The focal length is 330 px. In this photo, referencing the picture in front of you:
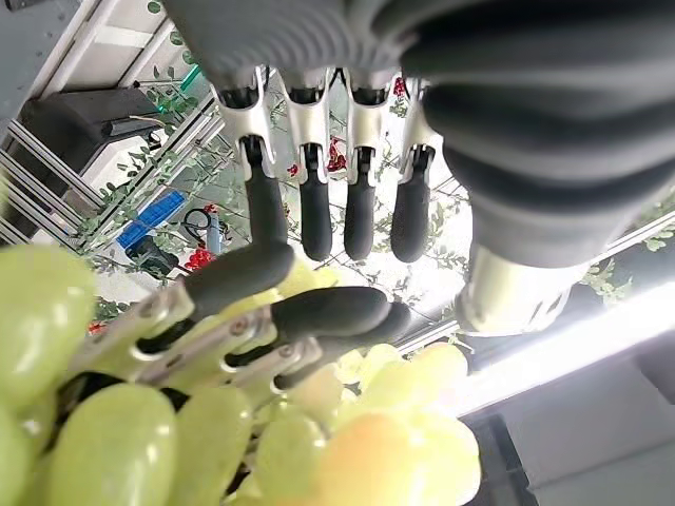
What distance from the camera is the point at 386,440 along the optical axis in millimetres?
84

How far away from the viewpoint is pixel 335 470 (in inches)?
3.18

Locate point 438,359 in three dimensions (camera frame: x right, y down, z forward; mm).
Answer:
(33, 31, 117)

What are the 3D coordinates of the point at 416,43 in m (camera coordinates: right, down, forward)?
(0.014, -0.044, 0.063)

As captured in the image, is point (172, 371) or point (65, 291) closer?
point (65, 291)

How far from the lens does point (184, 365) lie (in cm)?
8.5

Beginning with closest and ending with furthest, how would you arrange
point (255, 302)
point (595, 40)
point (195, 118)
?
point (595, 40), point (255, 302), point (195, 118)

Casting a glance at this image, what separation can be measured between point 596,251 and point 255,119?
129mm

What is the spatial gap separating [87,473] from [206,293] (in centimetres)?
4.6

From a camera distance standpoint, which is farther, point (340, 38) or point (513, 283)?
point (513, 283)

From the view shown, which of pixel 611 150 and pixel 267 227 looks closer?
pixel 611 150

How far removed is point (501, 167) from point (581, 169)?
0.016 m

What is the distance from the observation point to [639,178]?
2.93 inches

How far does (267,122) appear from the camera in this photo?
0.142 meters

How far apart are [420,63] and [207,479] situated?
10.2 cm

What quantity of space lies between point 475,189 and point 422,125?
65 mm

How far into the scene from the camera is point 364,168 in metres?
0.165

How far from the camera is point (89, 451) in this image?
62 mm

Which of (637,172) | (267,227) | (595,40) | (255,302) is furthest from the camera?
(267,227)

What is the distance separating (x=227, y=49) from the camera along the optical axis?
71 millimetres

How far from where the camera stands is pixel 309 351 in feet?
0.308

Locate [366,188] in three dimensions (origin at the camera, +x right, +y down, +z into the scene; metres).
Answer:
(0.011, -0.043, 0.170)
